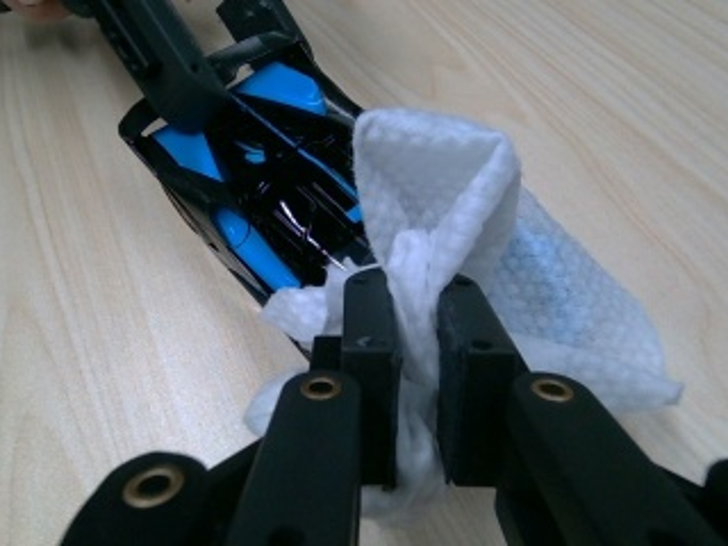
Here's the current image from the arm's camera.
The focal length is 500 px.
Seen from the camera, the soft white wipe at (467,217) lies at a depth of 9.7cm.
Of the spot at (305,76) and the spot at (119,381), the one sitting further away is the spot at (305,76).
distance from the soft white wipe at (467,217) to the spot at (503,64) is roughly 14.1cm
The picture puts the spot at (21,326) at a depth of 15.1cm.
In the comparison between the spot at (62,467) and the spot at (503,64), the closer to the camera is the spot at (62,467).
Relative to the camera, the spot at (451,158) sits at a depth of 10.0cm.
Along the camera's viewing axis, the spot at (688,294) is 14.6cm out.
